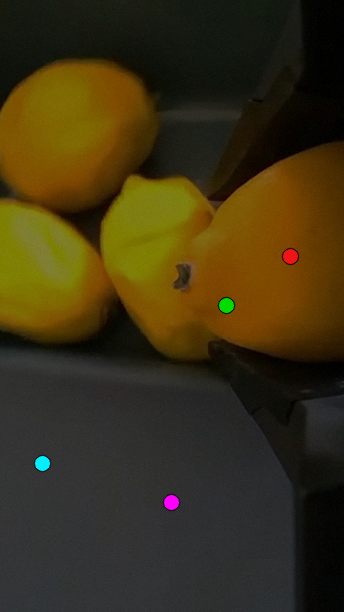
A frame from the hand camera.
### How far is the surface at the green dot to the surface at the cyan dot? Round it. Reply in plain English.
Approximately 5 inches.

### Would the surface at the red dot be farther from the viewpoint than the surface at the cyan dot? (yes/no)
no

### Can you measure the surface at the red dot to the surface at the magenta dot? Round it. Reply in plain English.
Roughly 5 inches.

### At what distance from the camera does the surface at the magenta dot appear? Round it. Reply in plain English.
6 inches, roughly.

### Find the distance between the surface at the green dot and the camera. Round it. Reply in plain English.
3 inches, roughly.

